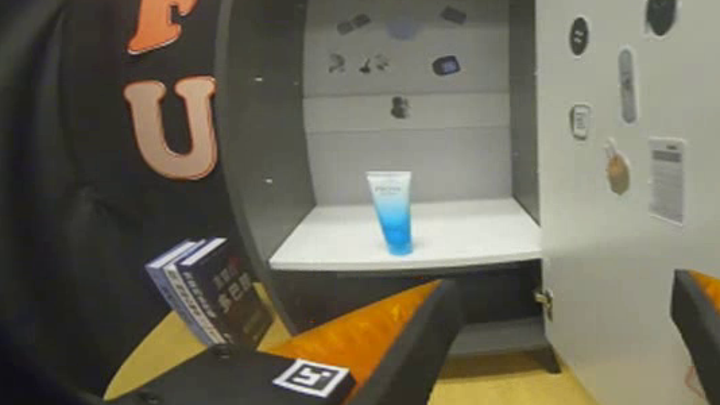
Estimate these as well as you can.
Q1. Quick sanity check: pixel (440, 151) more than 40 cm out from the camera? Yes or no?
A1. yes

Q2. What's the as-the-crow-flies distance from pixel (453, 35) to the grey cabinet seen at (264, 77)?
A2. about 35.4 cm

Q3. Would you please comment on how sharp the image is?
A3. The image is somewhat soft and blurry, so fine details and small text are hard to make out.

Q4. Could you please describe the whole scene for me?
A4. An open cabinet with a white shelf holds a blue and white tube, and its door and back panel are decorated with small stickers or pictures. To the left, some dark-covered books stand on a yellowish surface in front of a black backdrop with large orange and pinkish letters. Black and orange gripper fingers reach in from the bottom and right edges of the view.

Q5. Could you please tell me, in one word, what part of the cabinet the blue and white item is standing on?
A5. Shelf

